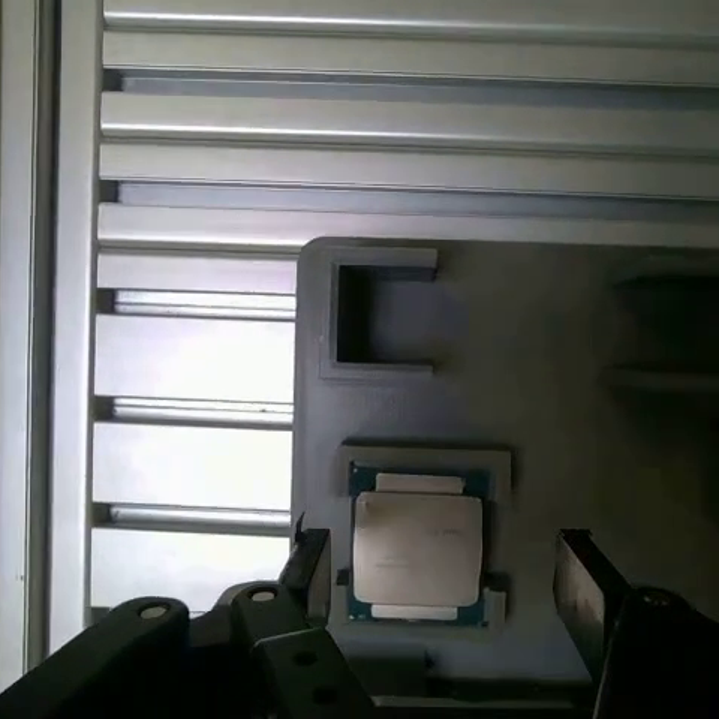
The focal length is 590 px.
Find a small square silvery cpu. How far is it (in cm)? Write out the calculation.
Position in the image: (418, 542)
Edges: (354, 554), (481, 554)
Span in the image = 481 - 354 = 127 px
Actual span: about 4.2 cm
Depth = focal length * actual span / span in the image = 590 * 4.2 / 127 = 19.5 cm
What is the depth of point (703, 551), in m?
0.21
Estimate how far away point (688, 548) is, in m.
0.21
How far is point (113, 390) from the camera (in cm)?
21.6
